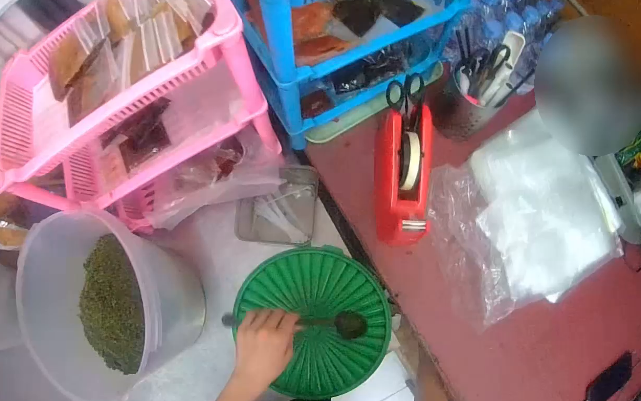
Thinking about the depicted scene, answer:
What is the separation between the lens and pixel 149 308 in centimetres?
28.0

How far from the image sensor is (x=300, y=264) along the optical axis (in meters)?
0.50

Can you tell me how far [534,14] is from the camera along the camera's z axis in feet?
1.46

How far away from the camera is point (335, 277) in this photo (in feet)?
1.63

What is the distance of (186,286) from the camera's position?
0.51 meters

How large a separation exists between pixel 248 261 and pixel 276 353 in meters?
0.18

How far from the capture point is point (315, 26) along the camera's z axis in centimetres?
38.4

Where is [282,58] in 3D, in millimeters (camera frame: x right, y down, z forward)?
(-38, -138, 291)

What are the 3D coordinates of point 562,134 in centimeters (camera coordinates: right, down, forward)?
(47.2, -12.2, 48.7)

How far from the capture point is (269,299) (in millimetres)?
496

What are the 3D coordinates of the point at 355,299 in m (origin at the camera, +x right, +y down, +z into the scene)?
(0.055, 0.155, 0.485)

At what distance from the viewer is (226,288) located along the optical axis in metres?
0.50

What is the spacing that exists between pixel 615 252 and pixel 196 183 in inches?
30.22

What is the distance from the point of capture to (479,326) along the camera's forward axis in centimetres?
44.2
